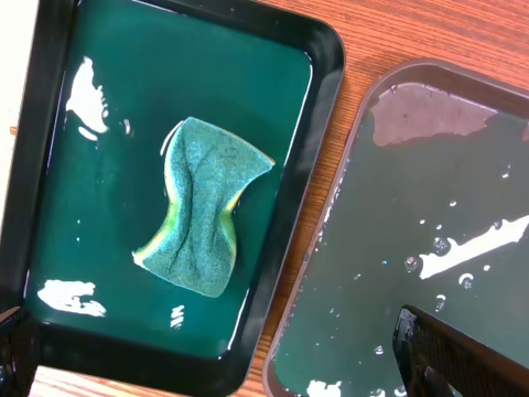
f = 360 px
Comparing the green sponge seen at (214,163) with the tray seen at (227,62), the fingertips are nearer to the green sponge.
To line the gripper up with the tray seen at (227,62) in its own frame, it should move 0.8 cm to the right and 4.8 cm up.
